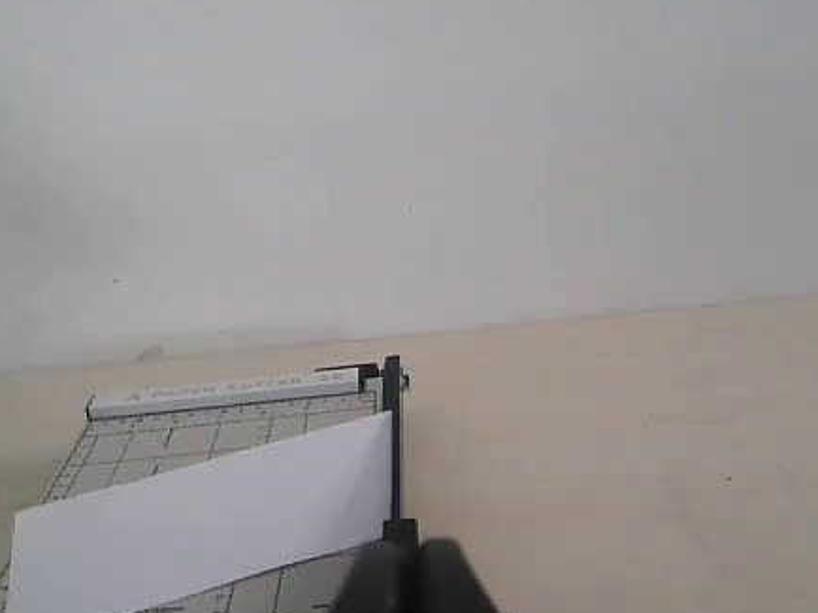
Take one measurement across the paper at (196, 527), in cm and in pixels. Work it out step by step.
True size ≈ 17.8 cm
Opposite edges: (9, 581), (388, 472)
Size in pixels = √((388 - 9)² + (581 - 472)²) = 394 px
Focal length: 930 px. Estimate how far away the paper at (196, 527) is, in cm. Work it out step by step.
Distance from the camera = focal length · true size / size in pixels = 930 · 17.8 / 394 = 42.0 cm
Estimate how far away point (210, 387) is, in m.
0.56
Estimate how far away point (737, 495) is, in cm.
47.3
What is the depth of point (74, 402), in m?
0.65
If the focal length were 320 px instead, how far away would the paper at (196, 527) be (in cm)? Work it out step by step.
Distance from the camera = focal length · true size / size in pixels = 320 · 17.8 / 394 = 14.5 cm
